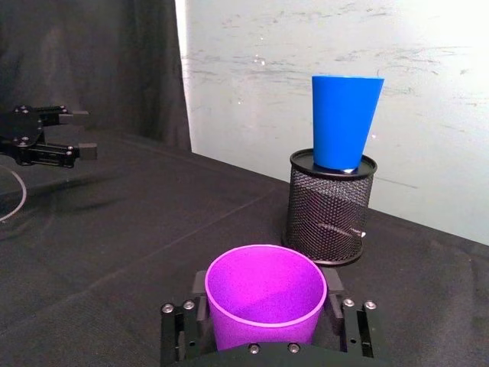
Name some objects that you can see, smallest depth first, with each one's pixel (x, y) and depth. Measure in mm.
- blue plastic cup: [344, 107]; 255 mm
- black mesh pen holder: [327, 210]; 282 mm

